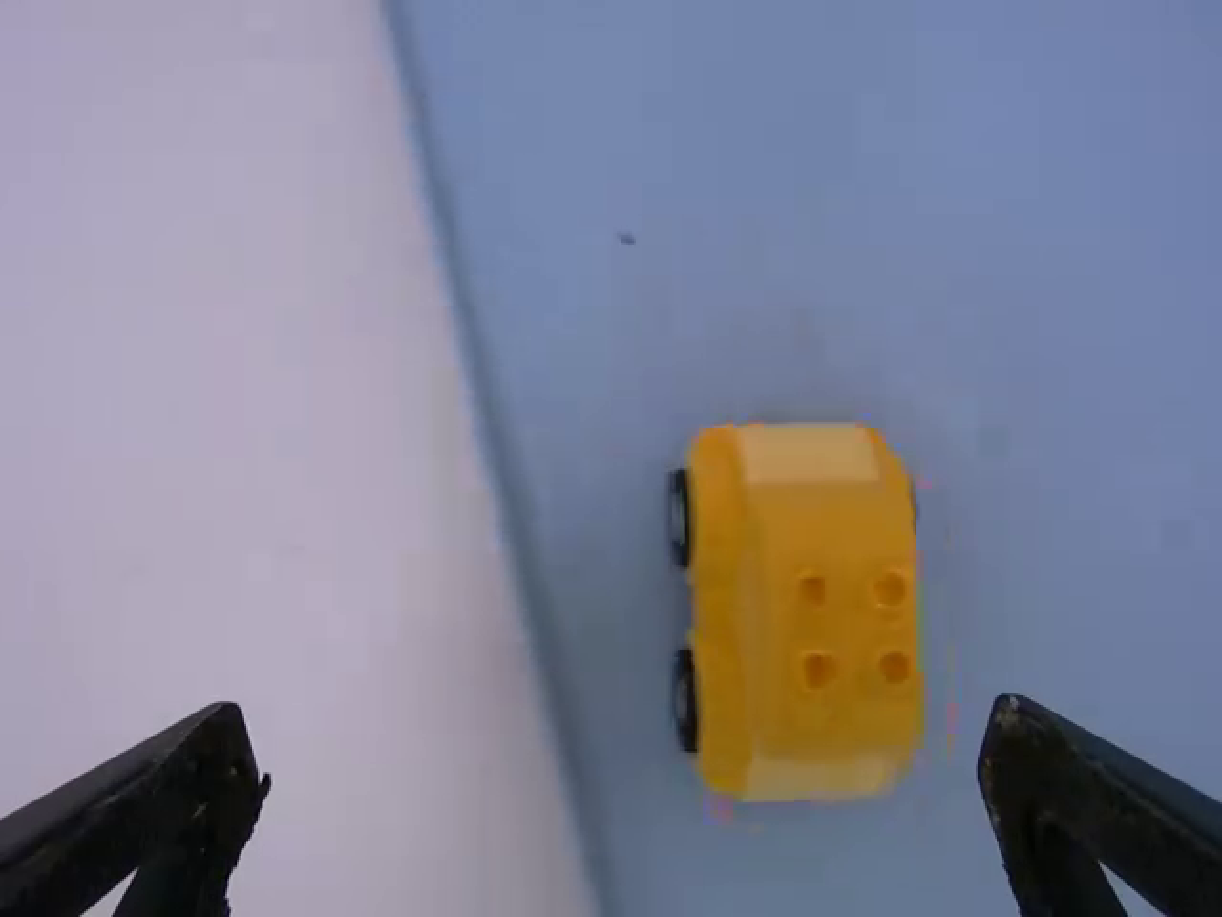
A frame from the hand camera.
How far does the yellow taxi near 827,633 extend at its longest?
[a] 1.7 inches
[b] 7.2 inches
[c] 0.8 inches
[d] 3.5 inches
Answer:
[d]
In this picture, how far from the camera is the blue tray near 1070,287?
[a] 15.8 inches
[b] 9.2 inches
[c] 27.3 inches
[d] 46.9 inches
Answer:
[b]
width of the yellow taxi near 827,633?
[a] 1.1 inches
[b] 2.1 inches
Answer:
[b]
